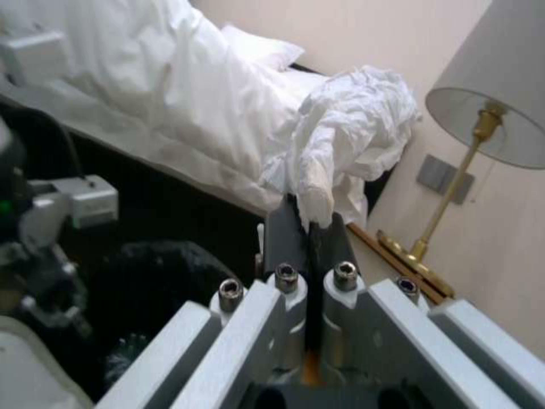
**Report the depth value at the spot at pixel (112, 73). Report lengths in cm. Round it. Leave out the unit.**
37

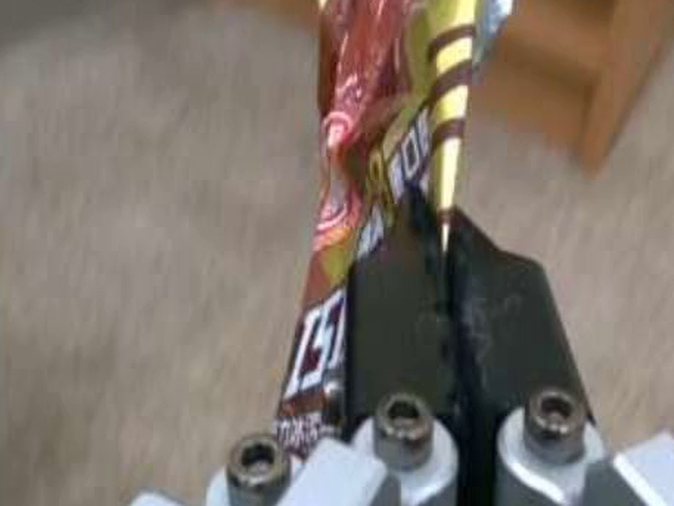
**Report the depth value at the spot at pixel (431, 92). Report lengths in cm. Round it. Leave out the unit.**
14

